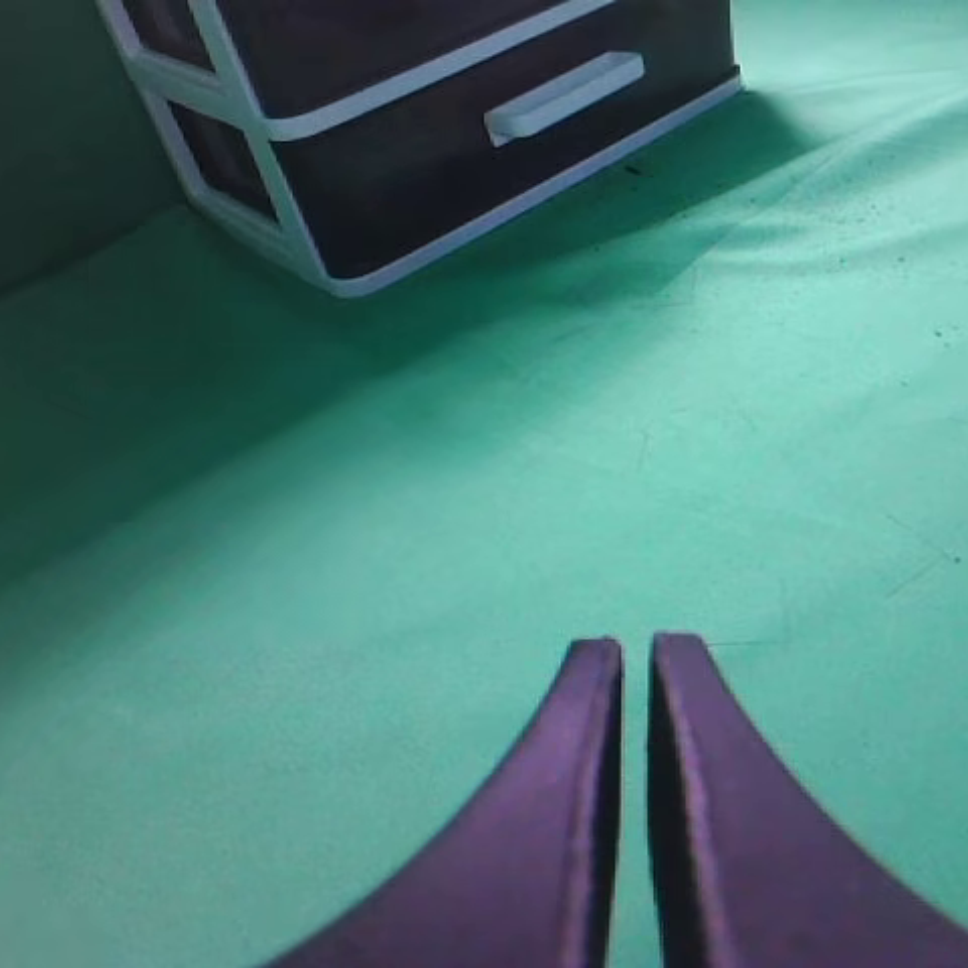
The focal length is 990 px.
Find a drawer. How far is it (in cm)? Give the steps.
Pixel: (400, 176)
Edge pixels: (494, 60), (545, 180)
Span in the image = √((545 - 494)² + (180 - 60)²) = 130 px
Real span ≈ 7.7 cm
Distance from the camera = focal length × real span / span in the image = 990 × 7.7 / 130 = 58.6 cm
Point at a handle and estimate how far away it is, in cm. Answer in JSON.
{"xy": [561, 99], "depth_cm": 56.6}
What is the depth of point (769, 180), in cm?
58.4
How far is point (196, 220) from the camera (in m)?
0.680
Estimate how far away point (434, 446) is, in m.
0.439
